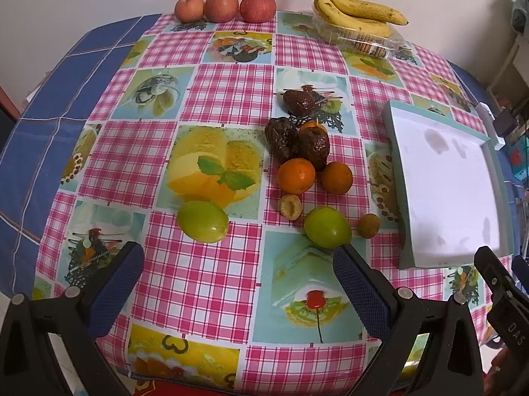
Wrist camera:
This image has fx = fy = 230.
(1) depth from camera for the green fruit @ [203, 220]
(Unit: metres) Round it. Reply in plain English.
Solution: The z-distance from the camera to the green fruit @ [203, 220] is 0.20 m.
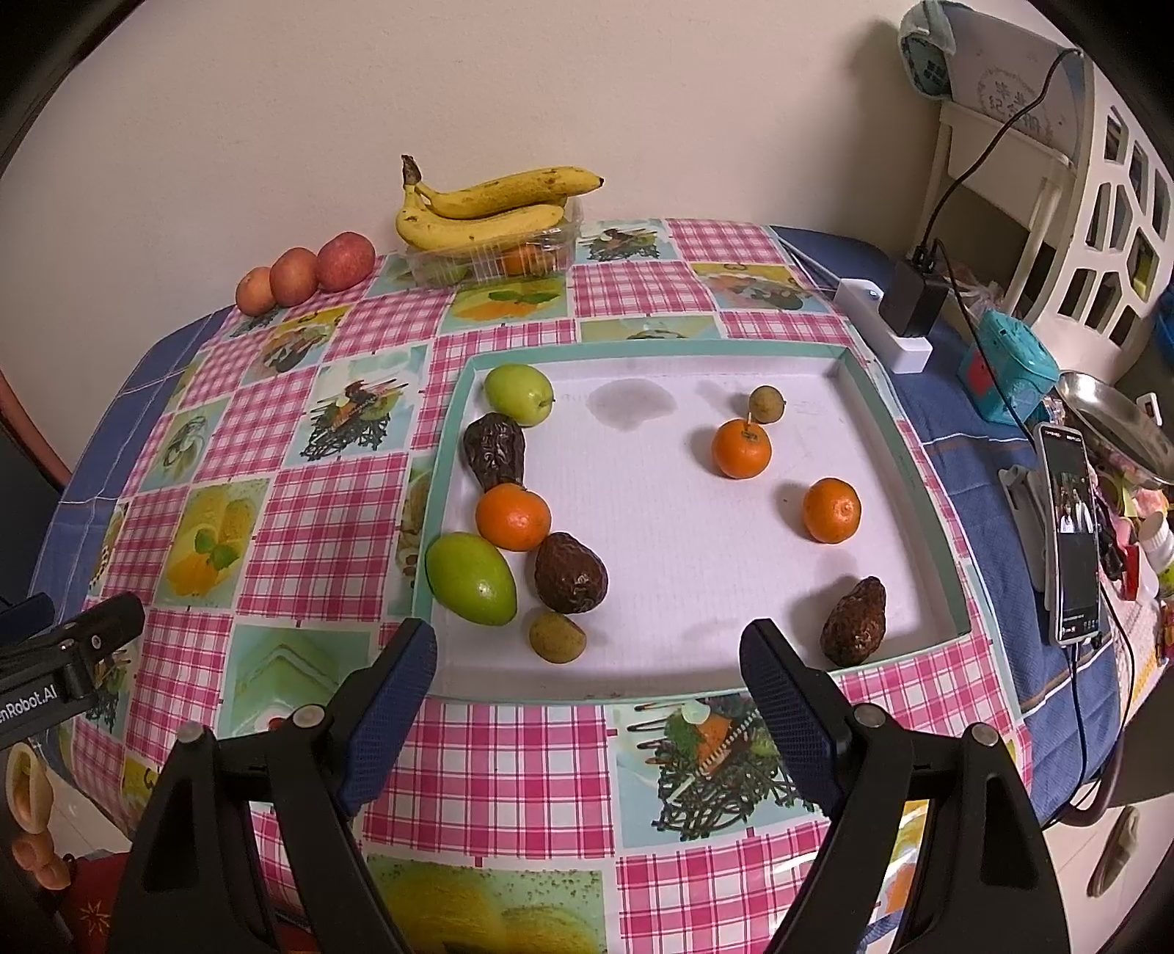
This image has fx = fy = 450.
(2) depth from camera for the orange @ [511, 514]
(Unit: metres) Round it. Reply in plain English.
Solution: The z-distance from the camera to the orange @ [511, 514] is 0.22 m.
